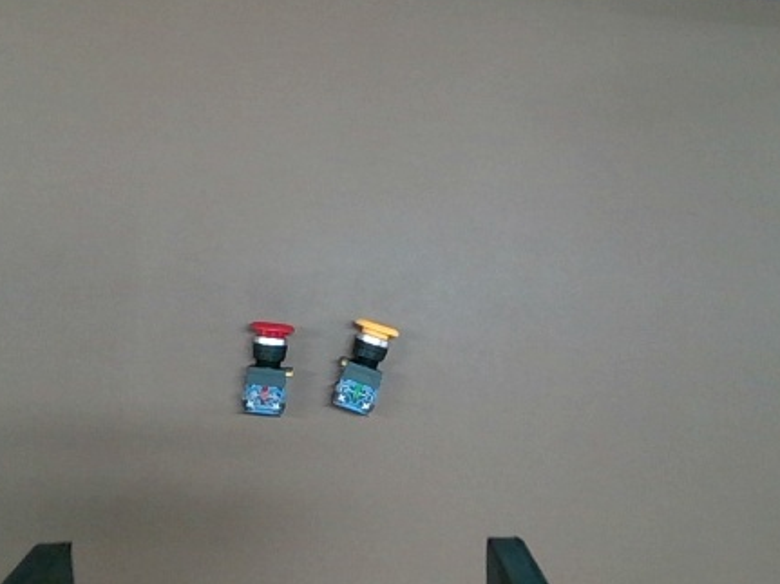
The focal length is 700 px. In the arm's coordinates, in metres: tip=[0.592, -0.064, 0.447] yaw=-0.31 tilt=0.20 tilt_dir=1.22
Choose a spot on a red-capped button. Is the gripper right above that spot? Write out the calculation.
Red-capped button: pixel (268, 329)
Where the gripper would land: (305, 407)
Error right in the picture ~ -0.031 m
Error up in the picture ~ 0.068 m
Picture right, in the arm's axes = (cos(yaw), sin(yaw)) = (cos(-0.31), sin(-0.31)) = (0.952, -0.305)
Picture up, in the arm's axes = (-sin(yaw), cos(yaw)) = (0.305, 0.952)
Move = error right * picture right + error up * picture up = -0.031 * (0.952, -0.305) + 0.068 * (0.305, 0.952) = (-0.009, 0.074) m
Target = tip + move = (0.592, -0.064) + (-0.009, 0.074) = (0.583, 0.010) m
Distance to move = sqrt((-0.009)**2 + 0.074**2) = 0.075 m
Lined up (within 0.02 m)? 0.075 >= 0.02, so no
